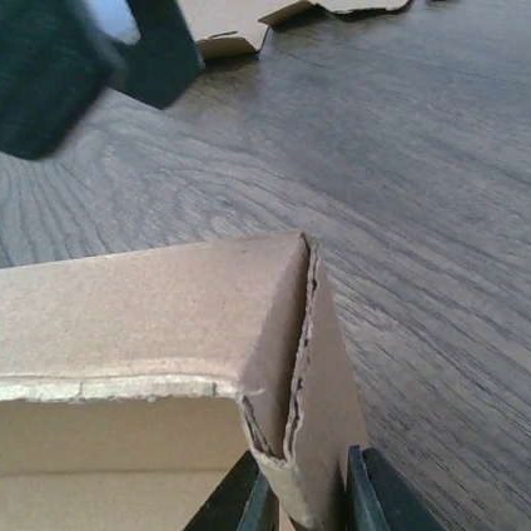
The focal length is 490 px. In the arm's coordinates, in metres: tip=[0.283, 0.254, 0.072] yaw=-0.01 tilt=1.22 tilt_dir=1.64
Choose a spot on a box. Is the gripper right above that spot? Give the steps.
Box: at (87, 395)
Going straight down, the gripper lands at: (311, 476)
Offset right in the picture: about -0.021 m
Offset up in the picture: about -0.005 m, ignoring height (the point only appears above the landing spot because of the viewpoint)
Picture right, in the arm's axes = (cos(yaw), sin(yaw)) = (cos(-0.01), sin(-0.01)) = (1.000, -0.010)
Picture up, in the arm's axes = (-sin(yaw), cos(yaw)) = (0.010, 1.000)
Move = offset right * picture right + offset up * picture up = -0.021 * (1.000, -0.010) + (-0.005) * (0.010, 1.000) = (-0.021, -0.005) m
Goal = tip + move = (0.283, 0.254) + (-0.021, -0.005) = (0.262, 0.249) m
Length of the move = sqrt((-0.021)^2 + (-0.005)^2) = 0.022 m
Lined up (within 0.02 m)? 0.022 >= 0.02, so no
